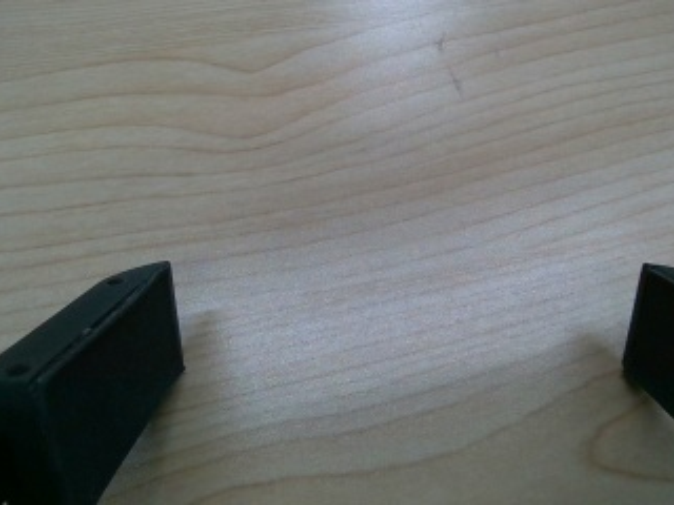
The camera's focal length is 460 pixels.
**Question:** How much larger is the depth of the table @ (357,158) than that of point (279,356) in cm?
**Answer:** 2.2

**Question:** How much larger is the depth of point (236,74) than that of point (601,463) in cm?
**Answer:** 5.0

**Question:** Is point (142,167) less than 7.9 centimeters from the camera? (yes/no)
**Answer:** no

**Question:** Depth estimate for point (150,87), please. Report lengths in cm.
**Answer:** 13.6

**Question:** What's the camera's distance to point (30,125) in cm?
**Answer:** 13.1

